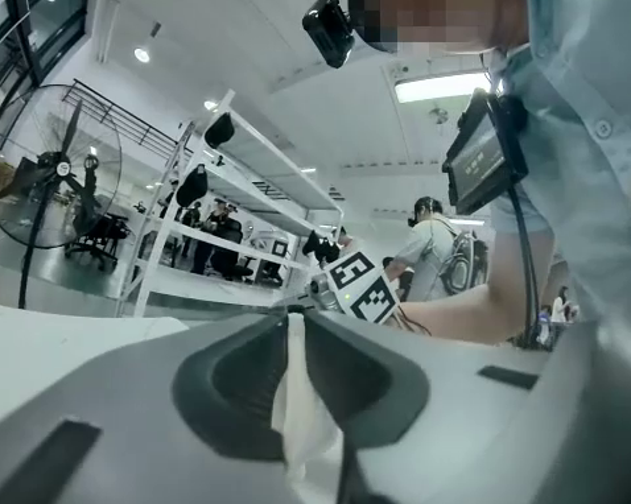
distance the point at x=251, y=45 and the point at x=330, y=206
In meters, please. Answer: 2.053
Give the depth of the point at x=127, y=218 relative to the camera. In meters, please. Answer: 1.582
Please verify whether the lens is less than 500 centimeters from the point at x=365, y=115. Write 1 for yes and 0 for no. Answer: 1
